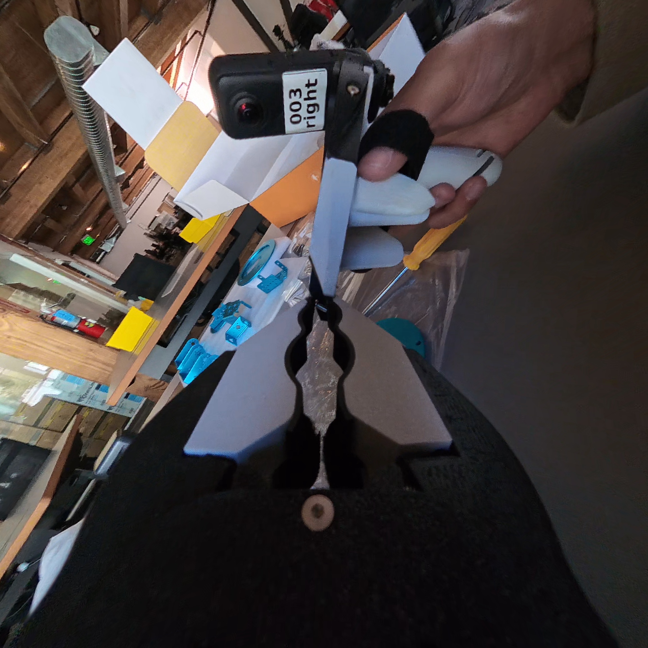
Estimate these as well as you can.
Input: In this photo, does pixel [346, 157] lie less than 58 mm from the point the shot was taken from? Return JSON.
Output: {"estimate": false}
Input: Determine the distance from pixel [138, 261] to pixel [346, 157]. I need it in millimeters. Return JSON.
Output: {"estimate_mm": 2483}
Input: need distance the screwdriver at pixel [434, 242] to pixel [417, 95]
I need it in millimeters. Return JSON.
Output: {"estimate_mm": 131}
